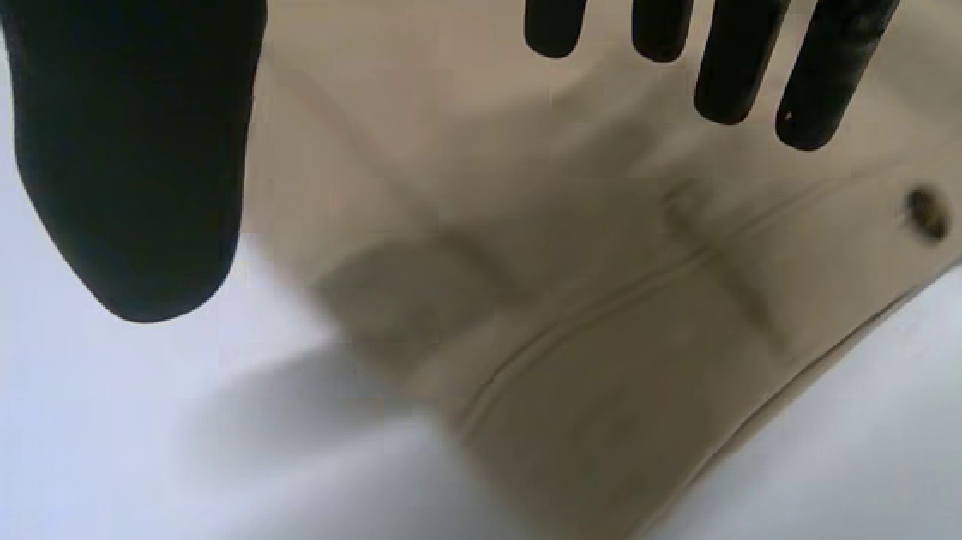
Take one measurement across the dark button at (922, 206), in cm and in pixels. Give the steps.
Real span ≈ 1.9 cm
Endpoints: (908, 192), (948, 232)
Apparent span = sqrt((948 - 908)^2 + (232 - 192)^2) = 57 px
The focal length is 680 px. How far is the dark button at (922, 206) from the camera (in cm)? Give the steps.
Depth = focal length * real span / apparent span = 680 * 1.9 / 57 = 22.7 cm
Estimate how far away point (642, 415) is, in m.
0.158
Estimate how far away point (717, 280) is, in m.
0.189
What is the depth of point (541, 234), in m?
0.191
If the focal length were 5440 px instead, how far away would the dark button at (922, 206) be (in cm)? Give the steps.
Depth = focal length * real span / apparent span = 5440 * 1.9 / 57 = 181.3 cm
